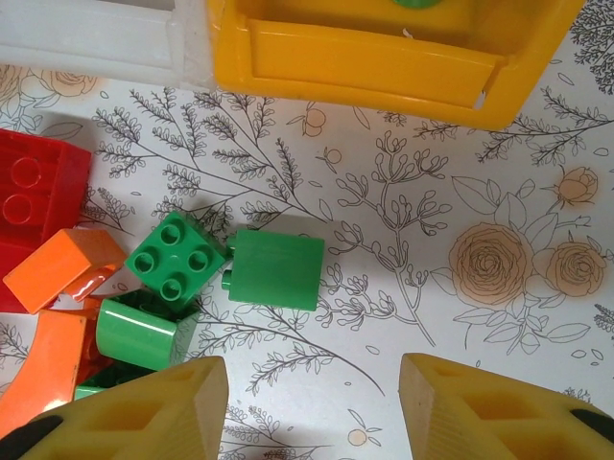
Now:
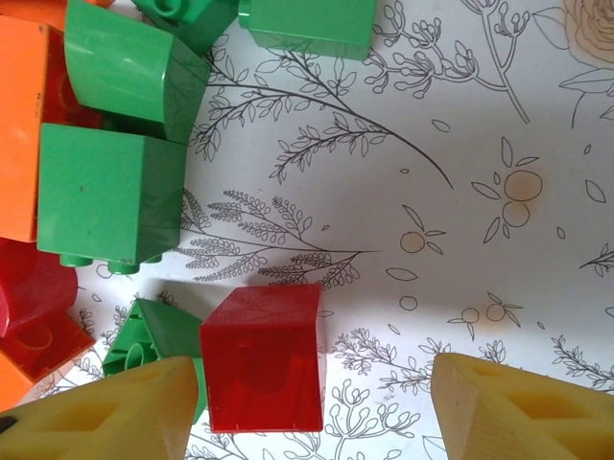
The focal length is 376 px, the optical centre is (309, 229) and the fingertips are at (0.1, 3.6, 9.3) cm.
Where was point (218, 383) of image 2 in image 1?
out of view
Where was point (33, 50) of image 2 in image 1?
[74, 334]
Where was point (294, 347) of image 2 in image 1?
out of view
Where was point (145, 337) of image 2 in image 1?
out of view
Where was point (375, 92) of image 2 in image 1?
[323, 327]
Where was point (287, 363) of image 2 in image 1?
out of view
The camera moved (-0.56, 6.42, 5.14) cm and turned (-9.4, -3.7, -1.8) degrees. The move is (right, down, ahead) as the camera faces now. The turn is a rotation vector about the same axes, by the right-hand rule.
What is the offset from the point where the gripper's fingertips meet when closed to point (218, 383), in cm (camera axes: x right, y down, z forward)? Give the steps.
Same point in image 1: out of view, so can't triangulate
Depth by eye: about 10.2 cm
Right of the camera = (x - centre x) * depth / focal length = (218 - 309) * 10.2 / 376 = -2.5 cm
Down from the camera = (y - centre y) * depth / focal length = (383 - 229) * 10.2 / 376 = 4.2 cm
Offset = (right, down, depth) - fingertips = (-2.5, 4.2, 10.2) - (0.1, 3.6, 9.3) = (-2.6, 0.6, 0.9) cm
Between the fingers? maybe
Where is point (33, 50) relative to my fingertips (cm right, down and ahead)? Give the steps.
Same point in image 1: (74, 334)
Lens distortion: small
With the camera's turn undone = (74, 334) rotated by (9.4, 3.7, 1.8) degrees = (111, 261)
Shift in y = 261 - 50 = 211 px
Pixels from centre = 261 - 229 = 32 px
Depth = (focal length * move down - pixels from centre * move ahead) / shift = (376 * 6.42 - 32 * 5.14) / 211 = (2413.92 - 164.48) / 211 = 2249.44 / 211 = 10.7 cm
Right of the camera: about -8.0 cm
Down from the camera: about -5.2 cm
Offset = (right, down, depth) - fingertips = (-8.0, -5.2, 10.7) - (0.1, 3.6, 9.3) = (-8.1, -8.8, 1.4) cm
Between the fingers? no
